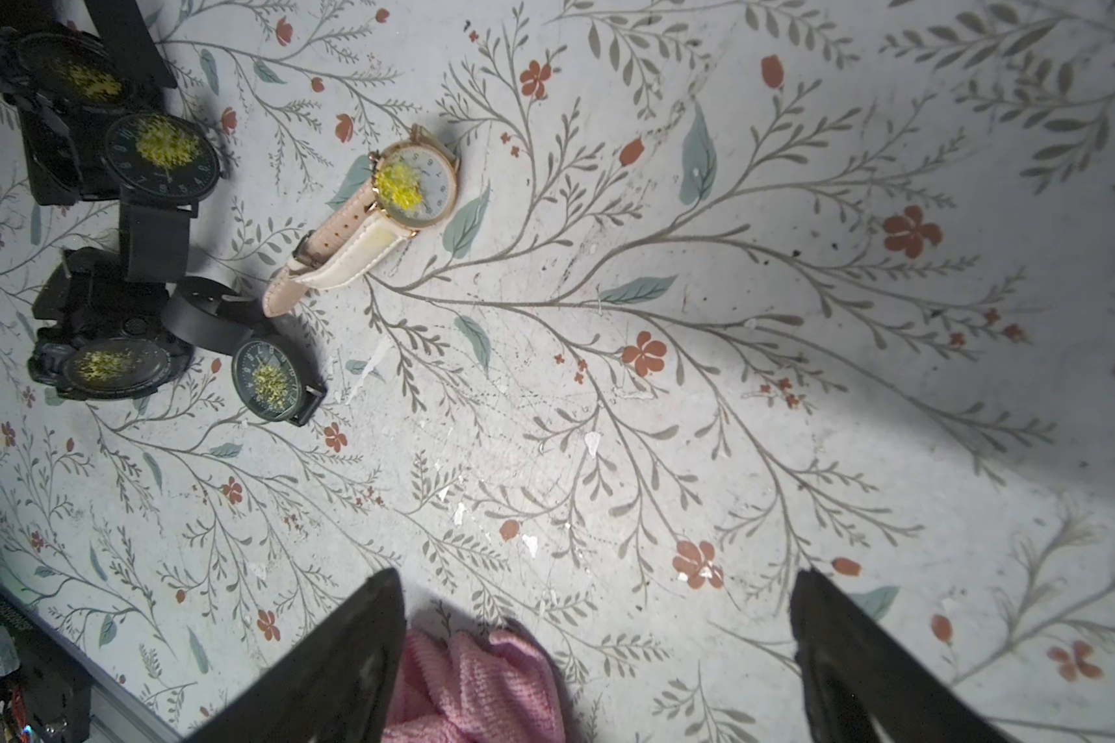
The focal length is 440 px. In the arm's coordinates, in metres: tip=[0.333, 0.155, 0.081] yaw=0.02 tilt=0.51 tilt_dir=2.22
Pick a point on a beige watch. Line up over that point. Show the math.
Beige watch: at (405, 200)
Spot straight below the gripper: (668, 478)
Gap right in the picture ≈ -0.100 m
Gap up in the picture ≈ 0.098 m
Picture right, in the arm's axes = (cos(yaw), sin(yaw)) = (cos(0.02), sin(0.02)) = (1.000, 0.020)
Picture up, in the arm's axes = (-sin(yaw), cos(yaw)) = (-0.020, 1.000)
Move = gap right * picture right + gap up * picture up = -0.100 * (1.000, 0.020) + 0.098 * (-0.020, 1.000) = (-0.102, 0.096) m
Target = tip + move = (0.333, 0.155) + (-0.102, 0.096) = (0.231, 0.251) m
Length of the move = sqrt((-0.102)^2 + 0.096^2) = 0.140 m
Lined up before moving (within 0.02 m)? 0.140 >= 0.02, so no
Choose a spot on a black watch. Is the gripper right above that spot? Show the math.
Black watch: at (210, 316)
Spot straight below the gripper: (668, 478)
Gap right in the picture ≈ -0.211 m
Gap up in the picture ≈ 0.055 m
Picture right, in the arm's axes = (cos(yaw), sin(yaw)) = (cos(0.02), sin(0.02)) = (1.000, 0.020)
Picture up, in the arm's axes = (-sin(yaw), cos(yaw)) = (-0.020, 1.000)
Move = gap right * picture right + gap up * picture up = -0.211 * (1.000, 0.020) + 0.055 * (-0.020, 1.000) = (-0.212, 0.051) m
Target = tip + move = (0.333, 0.155) + (-0.212, 0.051) = (0.121, 0.206) m
Length of the move = sqrt((-0.212)^2 + 0.051^2) = 0.218 m
Lined up (within 0.02 m)? 0.218 >= 0.02, so no
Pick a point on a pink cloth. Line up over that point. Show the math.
Pink cloth: at (470, 695)
Spot straight below the gripper: (668, 478)
Gap right in the picture ≈ -0.076 m
Gap up in the picture ≈ -0.087 m
Picture right, in the arm's axes = (cos(yaw), sin(yaw)) = (cos(0.02), sin(0.02)) = (1.000, 0.020)
Picture up, in the arm's axes = (-sin(yaw), cos(yaw)) = (-0.020, 1.000)
Move = gap right * picture right + gap up * picture up = -0.076 * (1.000, 0.020) + (-0.087) * (-0.020, 1.000) = (-0.074, -0.089) m
Target = tip + move = (0.333, 0.155) + (-0.074, -0.089) = (0.259, 0.066) m
Length of the move = sqrt((-0.074)^2 + (-0.089)^2) = 0.116 m
Lined up before moving (within 0.02 m)? 0.116 >= 0.02, so no
